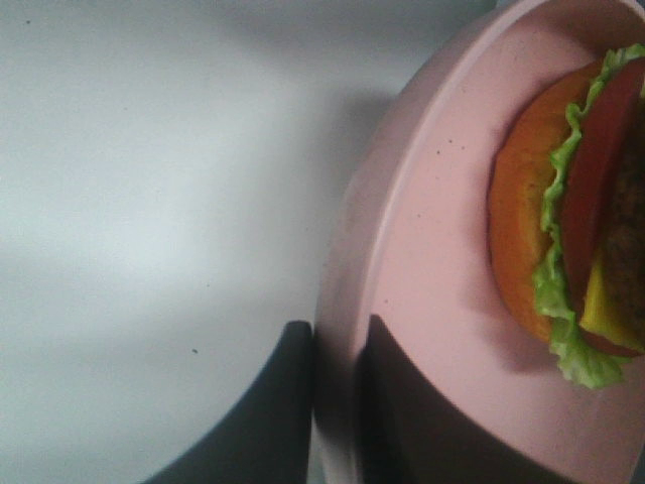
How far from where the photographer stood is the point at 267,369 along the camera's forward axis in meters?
0.09

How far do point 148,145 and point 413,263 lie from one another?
10.2 centimetres

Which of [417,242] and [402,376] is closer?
[402,376]

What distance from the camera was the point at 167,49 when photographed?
0.576ft

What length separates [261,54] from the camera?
19.8 centimetres

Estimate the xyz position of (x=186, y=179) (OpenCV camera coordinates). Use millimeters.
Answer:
(-51, -16, 187)

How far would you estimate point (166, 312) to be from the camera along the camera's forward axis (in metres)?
0.19

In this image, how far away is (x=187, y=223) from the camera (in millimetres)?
190

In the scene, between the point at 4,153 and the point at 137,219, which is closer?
the point at 4,153

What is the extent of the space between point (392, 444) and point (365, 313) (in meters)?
0.03

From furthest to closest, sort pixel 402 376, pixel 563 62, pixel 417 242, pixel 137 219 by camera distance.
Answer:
pixel 137 219, pixel 563 62, pixel 417 242, pixel 402 376

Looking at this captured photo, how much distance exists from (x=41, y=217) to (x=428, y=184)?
0.393ft

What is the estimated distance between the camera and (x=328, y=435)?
9.7 cm

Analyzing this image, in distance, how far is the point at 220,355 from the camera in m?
0.21

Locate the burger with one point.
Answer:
(564, 233)

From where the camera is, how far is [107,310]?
177 millimetres

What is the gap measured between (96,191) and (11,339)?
2.09 inches

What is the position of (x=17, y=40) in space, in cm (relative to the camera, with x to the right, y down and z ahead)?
(-8.9, -5.3, 14.8)
